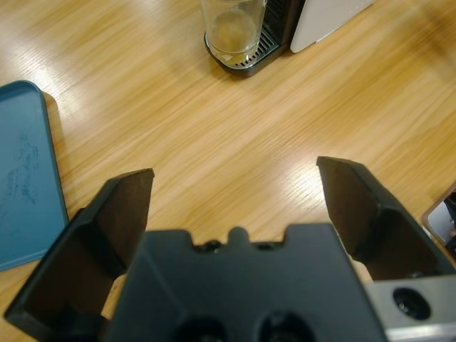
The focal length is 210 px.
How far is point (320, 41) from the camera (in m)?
0.302
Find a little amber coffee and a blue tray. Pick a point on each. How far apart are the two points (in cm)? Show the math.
Little amber coffee: pixel (229, 30), depth ≈ 22.0 cm
Blue tray: pixel (26, 179), depth ≈ 26.5 cm
Difference in the image plane ≈ 30.3 cm
Depth difference = 26.5 - 22.0 = 4.5 cm
Distance = √(difference in the image plane² + depth difference²) = √(30.3² + 4.5²) = 30.6 cm
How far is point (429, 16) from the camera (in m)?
0.314
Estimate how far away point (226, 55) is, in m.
0.259
